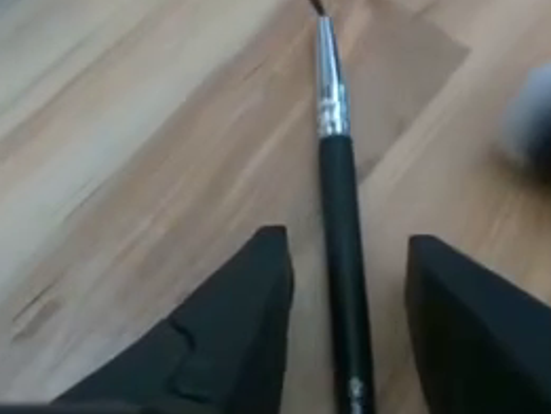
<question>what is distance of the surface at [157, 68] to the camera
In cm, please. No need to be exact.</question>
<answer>It's roughly 11cm from the lens.</answer>
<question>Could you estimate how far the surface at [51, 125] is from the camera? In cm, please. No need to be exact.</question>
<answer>Around 10cm.</answer>
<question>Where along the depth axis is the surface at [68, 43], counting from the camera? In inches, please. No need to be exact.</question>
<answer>Depth: 4in.</answer>
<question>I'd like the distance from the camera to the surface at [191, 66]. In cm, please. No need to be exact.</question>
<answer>Maybe 11cm.</answer>
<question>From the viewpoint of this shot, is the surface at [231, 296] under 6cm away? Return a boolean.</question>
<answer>False</answer>
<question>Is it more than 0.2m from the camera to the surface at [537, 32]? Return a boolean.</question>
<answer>False</answer>
